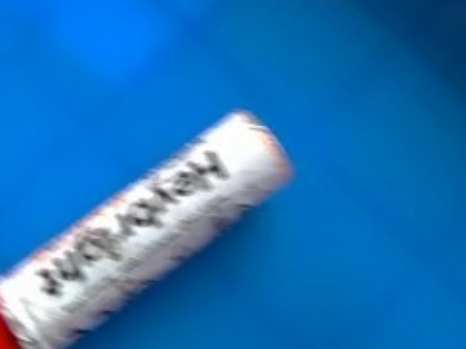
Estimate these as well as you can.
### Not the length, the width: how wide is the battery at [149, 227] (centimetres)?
Close to 1.3 centimetres.

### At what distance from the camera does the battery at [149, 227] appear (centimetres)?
That's 10.9 centimetres.

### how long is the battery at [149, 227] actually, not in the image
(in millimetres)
About 47 millimetres.

